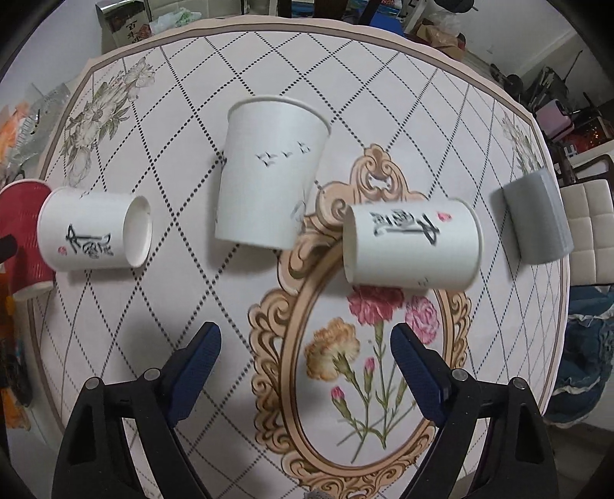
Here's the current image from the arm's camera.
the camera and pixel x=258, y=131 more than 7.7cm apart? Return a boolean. true
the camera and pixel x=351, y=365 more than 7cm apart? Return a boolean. true
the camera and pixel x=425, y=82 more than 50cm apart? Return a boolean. false
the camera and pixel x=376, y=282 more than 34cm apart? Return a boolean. false
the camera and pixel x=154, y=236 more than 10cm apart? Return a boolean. true
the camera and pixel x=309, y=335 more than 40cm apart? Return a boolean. false
